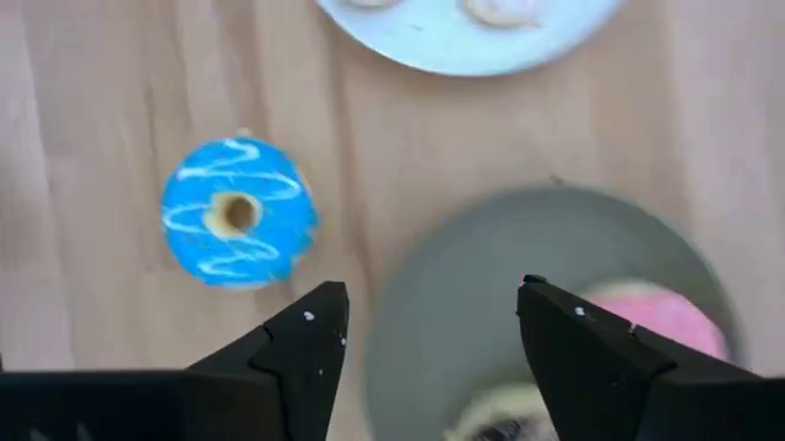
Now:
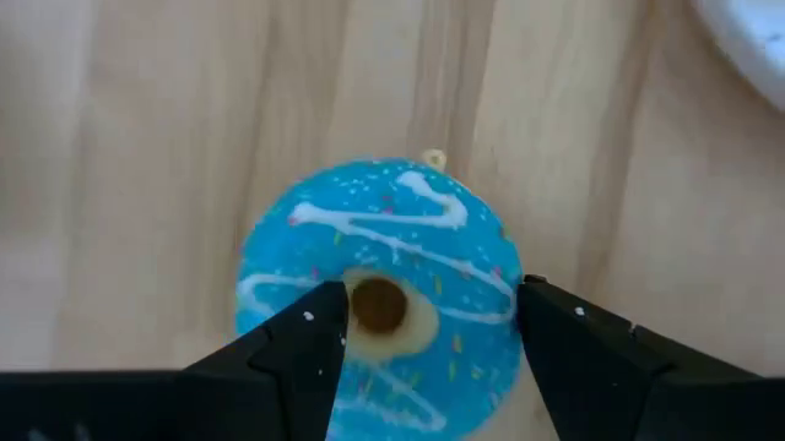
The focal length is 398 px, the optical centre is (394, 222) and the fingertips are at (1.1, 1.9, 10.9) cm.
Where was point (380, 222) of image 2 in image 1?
[220, 166]
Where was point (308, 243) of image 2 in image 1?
[190, 187]
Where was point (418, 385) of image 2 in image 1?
[261, 238]
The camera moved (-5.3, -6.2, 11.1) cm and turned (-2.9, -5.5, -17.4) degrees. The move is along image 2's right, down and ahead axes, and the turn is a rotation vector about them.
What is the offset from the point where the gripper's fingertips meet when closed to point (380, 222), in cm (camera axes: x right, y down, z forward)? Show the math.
Same point in image 1: (220, 166)
Lens distortion: small
Corrected for the turn = (220, 166) rotated by (2.9, 5.5, 17.4) degrees = (288, 105)
Disparity in y = 105 - 222 = -117 px
Pixels from centre = 105 - 222 = -117 px
Depth = (focal length × move down - pixels from centre × move ahead) / disparity = (398 × (-6.2) - (-117) × 11.1) / (-117) = (-2467.6 - (-1298.7)) / (-117) = -1168.9 / (-117) = 10.0 cm
Right of the camera = (x - centre x) × depth / focal length = (380 - 394) × 10.0 / 398 = -0.4 cm
Down from the camera = (y - centre y) × depth / focal length = (222 - 222) × 10.0 / 398 = 0.0 cm
Offset = (right, down, depth) - fingertips = (-0.4, 0.0, 10.0) - (1.1, 1.9, 10.9) = (-1.5, -1.9, -0.9) cm
Between the fingers? no
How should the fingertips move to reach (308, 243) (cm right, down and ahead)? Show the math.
Same point in image 1: (190, 187)
Lens distortion: small
Corrected for the turn = (190, 187) rotated by (2.9, 5.5, 17.4) degrees = (256, 117)
Disparity in y = 117 - 243 = -126 px
Pixels from centre = 117 - 222 = -105 px
Depth = (focal length × move down - pixels from centre × move ahead) / disparity = (398 × (-6.2) - (-105) × 11.1) / (-126) = (-2467.6 - (-1165.5)) / (-126) = -1302.1 / (-126) = 10.3 cm
Right of the camera = (x - centre x) × depth / focal length = (308 - 394) × 10.3 / 398 = -2.2 cm
Down from the camera = (y - centre y) × depth / focal length = (243 - 222) × 10.3 / 398 = 0.5 cm
Offset = (right, down, depth) - fingertips = (-2.2, 0.5, 10.3) - (1.1, 1.9, 10.9) = (-3.3, -1.4, -0.6) cm
Between the fingers? maybe
